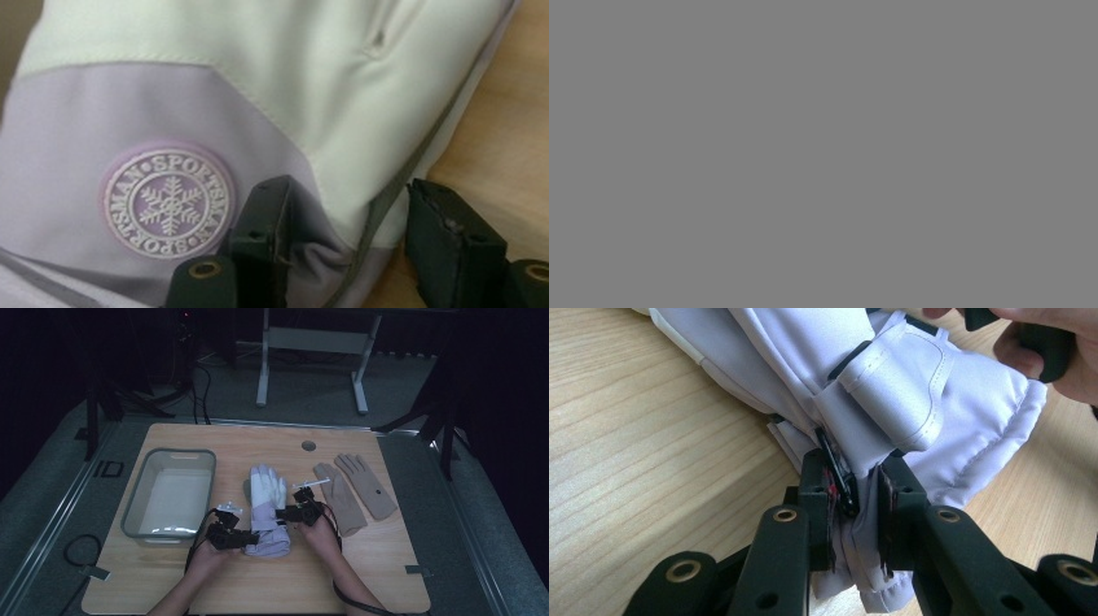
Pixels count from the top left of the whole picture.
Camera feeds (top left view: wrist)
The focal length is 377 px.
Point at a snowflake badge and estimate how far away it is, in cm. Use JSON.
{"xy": [171, 200], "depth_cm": 9.3}
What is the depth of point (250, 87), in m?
0.096
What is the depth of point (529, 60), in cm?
12.2
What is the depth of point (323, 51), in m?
0.097
